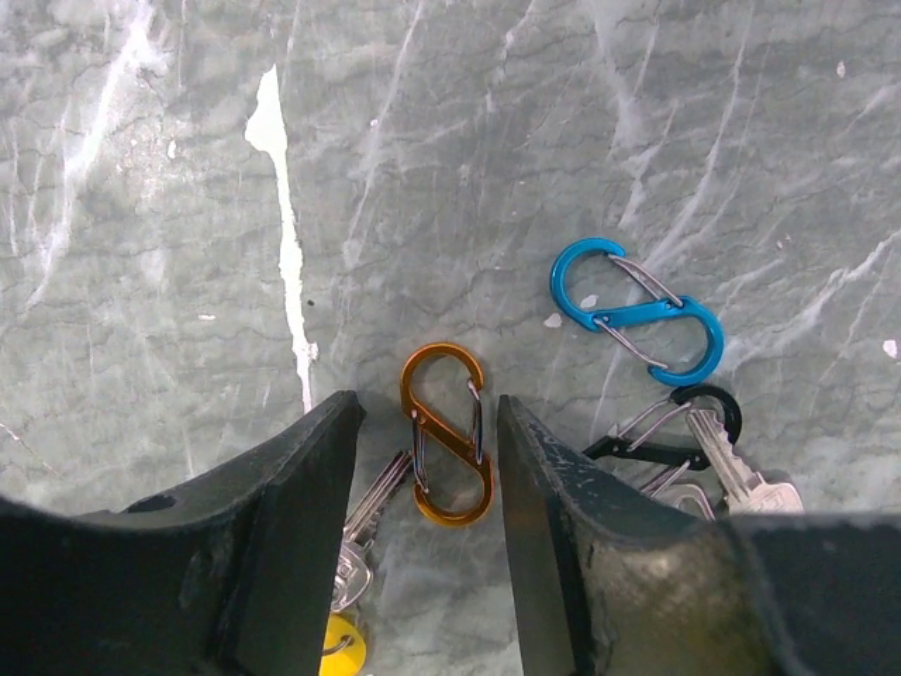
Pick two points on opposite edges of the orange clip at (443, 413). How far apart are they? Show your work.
Physical size ~ 5.3 cm
Opposite edges: (437, 342), (455, 526)
Size in the image = sqrt((455 - 437)**2 + (526 - 342)**2) = 185 px
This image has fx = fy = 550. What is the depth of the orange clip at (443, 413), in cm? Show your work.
Distance from the camera = focal length * physical size / size in the image = 550 * 5.3 / 185 = 15.8 cm
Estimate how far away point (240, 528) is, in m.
0.073
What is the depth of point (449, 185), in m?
0.146
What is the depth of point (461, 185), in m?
0.146
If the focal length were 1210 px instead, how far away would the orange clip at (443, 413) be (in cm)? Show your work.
Distance from the camera = focal length * physical size / size in the image = 1210 * 5.3 / 185 = 34.7 cm
